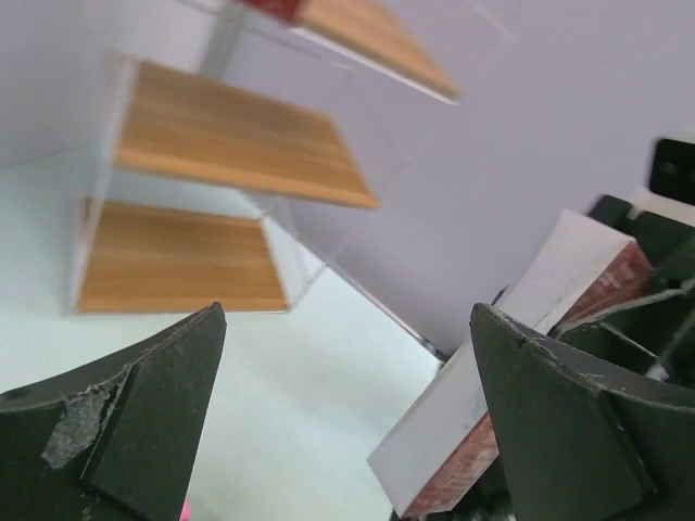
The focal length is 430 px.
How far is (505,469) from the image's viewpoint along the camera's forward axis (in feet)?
0.39

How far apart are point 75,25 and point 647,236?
0.66 m

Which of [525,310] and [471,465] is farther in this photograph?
[471,465]

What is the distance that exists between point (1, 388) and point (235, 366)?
0.805 feet

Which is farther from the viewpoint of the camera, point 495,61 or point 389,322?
point 389,322

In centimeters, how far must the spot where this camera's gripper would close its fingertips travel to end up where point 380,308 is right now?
68.4

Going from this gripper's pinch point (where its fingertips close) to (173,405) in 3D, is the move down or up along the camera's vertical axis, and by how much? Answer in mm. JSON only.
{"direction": "down", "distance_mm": 18}

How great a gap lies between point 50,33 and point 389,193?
0.53m

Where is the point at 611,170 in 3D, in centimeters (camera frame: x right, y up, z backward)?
(38.2, 13.6, -61.6)

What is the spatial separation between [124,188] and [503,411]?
0.67 m

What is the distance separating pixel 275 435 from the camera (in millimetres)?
542

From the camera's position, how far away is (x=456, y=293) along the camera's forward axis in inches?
32.05

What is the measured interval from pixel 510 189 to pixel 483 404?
53.8 centimetres

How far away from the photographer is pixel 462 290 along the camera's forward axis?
80.8 cm

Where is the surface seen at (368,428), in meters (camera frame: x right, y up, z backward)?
(0.026, -0.244, -0.627)

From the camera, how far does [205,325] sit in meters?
0.13

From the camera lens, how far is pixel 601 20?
543 mm

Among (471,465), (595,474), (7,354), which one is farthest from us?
(7,354)

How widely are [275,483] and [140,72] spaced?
49.1 centimetres

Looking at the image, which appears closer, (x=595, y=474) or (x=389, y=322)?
(x=595, y=474)

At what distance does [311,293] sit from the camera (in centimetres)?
73.8

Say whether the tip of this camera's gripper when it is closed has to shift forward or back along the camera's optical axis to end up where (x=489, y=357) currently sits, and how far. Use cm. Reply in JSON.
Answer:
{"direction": "back", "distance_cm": 1.8}

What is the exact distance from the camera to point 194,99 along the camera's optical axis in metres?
0.47

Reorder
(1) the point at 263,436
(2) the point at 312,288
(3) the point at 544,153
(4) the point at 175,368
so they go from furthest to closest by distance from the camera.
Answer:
(2) the point at 312,288, (3) the point at 544,153, (1) the point at 263,436, (4) the point at 175,368

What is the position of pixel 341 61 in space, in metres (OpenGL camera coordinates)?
(-0.016, 0.332, -0.692)

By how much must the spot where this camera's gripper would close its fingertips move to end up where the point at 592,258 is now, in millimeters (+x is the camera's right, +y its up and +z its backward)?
(120, 20, -58)

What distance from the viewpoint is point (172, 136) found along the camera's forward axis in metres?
0.41
